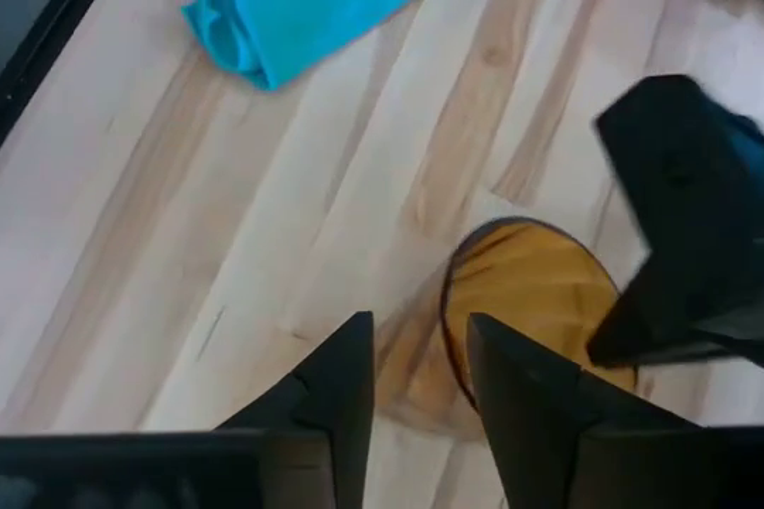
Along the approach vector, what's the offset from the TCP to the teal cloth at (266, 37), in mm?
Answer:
225 mm
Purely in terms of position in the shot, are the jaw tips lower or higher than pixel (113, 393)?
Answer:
higher
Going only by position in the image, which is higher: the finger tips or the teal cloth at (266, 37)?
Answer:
the teal cloth at (266, 37)
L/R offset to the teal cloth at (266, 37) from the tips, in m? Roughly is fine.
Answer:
0.09 m left
